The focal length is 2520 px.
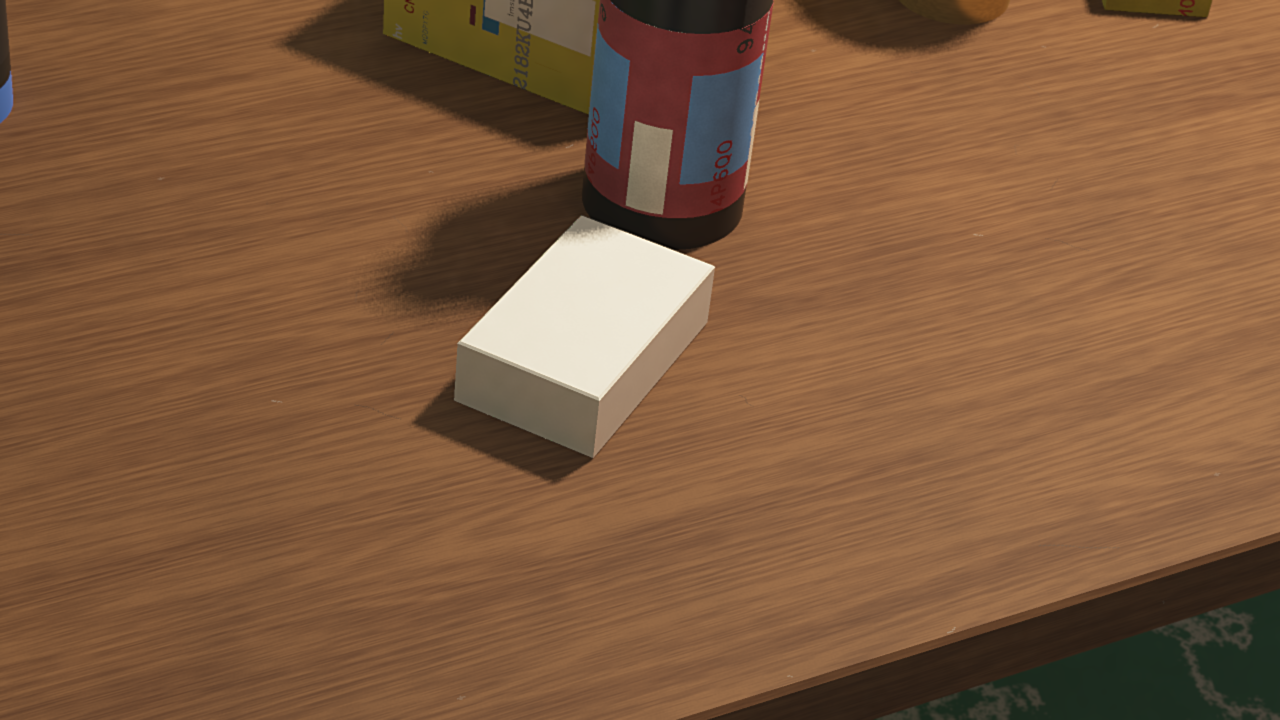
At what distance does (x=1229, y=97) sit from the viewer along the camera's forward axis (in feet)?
3.534

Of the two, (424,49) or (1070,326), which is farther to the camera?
(424,49)

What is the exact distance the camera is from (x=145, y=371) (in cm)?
87.3

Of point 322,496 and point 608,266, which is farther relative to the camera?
point 608,266

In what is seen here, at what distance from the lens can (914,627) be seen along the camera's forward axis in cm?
81.0

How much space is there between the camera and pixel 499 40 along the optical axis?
1.023m

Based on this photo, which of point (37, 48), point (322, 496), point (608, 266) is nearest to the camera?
point (322, 496)

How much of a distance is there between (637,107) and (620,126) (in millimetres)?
13

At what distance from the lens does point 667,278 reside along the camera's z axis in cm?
89.6

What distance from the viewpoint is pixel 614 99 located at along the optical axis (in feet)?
3.035

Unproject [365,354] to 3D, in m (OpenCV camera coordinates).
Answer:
(-0.097, -0.002, 0.891)

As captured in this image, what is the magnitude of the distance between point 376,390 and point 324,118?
0.168 m

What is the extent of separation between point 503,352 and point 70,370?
5.94 inches

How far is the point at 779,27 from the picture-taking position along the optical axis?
108.7cm

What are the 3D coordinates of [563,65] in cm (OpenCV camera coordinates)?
(-3.1, -11.8, 101.3)

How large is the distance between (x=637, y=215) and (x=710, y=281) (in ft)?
0.180

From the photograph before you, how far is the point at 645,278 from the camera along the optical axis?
895 mm

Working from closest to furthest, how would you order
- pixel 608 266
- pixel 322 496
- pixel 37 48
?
pixel 322 496 → pixel 608 266 → pixel 37 48

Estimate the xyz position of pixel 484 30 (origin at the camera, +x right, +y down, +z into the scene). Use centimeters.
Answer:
(-6.3, -13.4, 102.4)

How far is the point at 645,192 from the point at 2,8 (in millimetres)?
255

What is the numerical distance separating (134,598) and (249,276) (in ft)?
0.554

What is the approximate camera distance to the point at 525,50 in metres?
1.019
